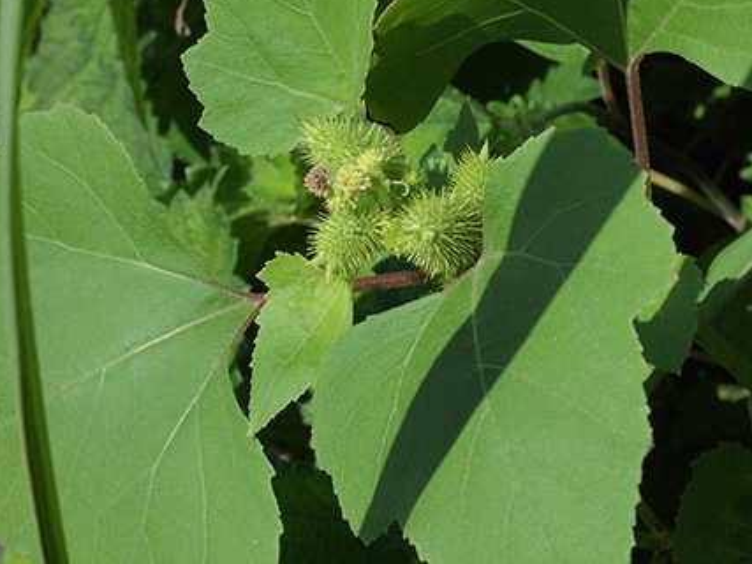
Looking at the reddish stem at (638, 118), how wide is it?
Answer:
roughly 0.3 cm
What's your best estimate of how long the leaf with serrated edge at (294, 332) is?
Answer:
Maybe 3.6 cm.
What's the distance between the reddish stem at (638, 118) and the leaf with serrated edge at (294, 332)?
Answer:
Somewhere around 9.4 cm.
